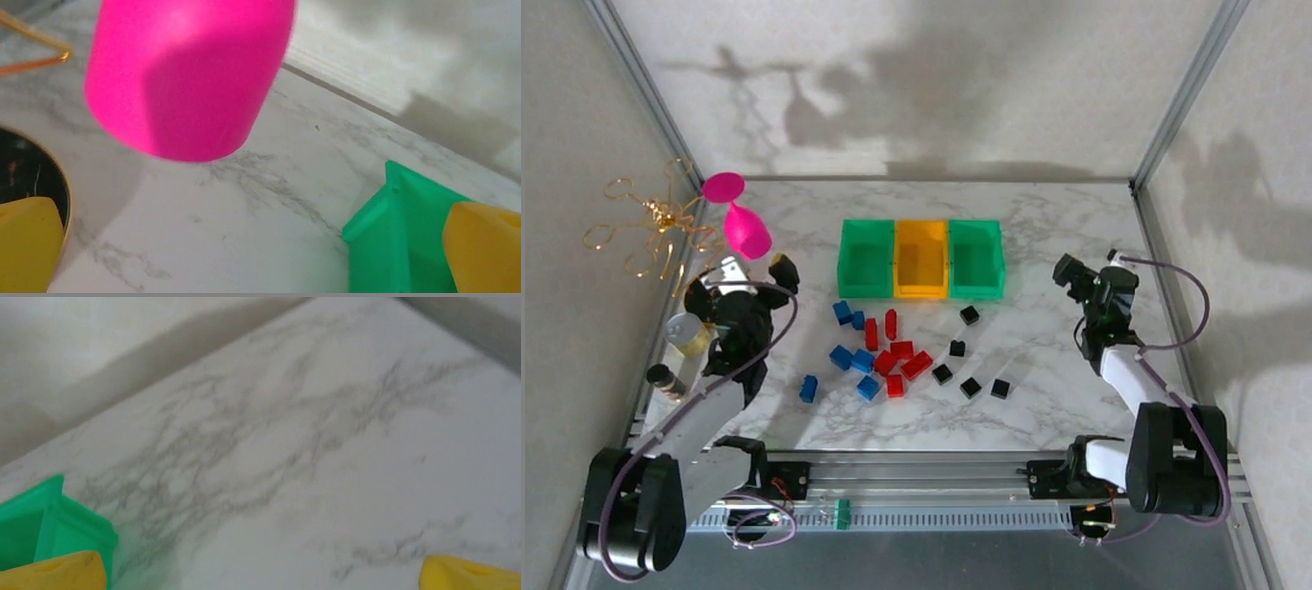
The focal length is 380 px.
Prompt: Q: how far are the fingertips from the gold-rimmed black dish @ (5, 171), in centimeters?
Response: 23.0 centimeters.

